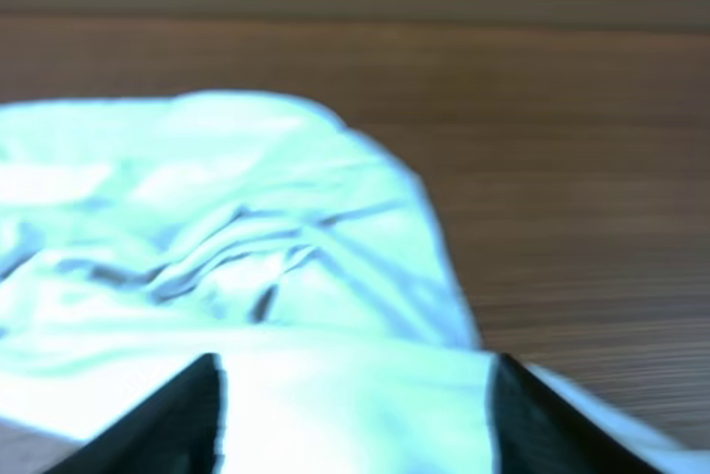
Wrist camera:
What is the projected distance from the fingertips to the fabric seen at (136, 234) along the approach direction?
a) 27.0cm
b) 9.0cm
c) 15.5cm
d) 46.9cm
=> c
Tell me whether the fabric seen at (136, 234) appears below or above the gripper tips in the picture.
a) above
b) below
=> a
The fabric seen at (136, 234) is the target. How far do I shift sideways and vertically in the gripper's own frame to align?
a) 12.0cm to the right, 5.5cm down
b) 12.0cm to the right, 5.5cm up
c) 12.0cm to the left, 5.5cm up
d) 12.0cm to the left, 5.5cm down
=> d
